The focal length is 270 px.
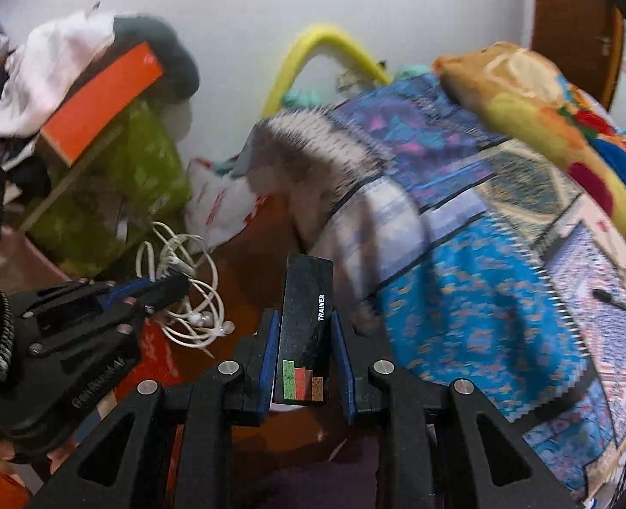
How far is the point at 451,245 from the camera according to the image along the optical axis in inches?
11.06

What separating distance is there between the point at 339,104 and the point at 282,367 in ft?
1.48

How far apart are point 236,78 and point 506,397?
1143mm

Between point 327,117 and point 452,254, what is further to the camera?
point 327,117

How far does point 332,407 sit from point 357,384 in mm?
638

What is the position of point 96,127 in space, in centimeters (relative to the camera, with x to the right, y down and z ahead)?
(-36.3, -21.5, 29.7)

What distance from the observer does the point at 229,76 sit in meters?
0.79

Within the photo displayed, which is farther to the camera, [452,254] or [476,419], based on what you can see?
[452,254]

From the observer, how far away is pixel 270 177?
22.61 inches

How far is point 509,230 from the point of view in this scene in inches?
10.90

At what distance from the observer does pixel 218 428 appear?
52 mm

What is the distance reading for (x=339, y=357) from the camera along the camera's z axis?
90 mm

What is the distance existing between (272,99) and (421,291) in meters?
0.96

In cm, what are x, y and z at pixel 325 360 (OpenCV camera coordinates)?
(0.6, 4.9, 11.7)

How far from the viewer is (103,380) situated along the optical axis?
0.224 feet

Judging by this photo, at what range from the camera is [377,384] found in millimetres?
72

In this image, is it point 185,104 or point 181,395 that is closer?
point 181,395
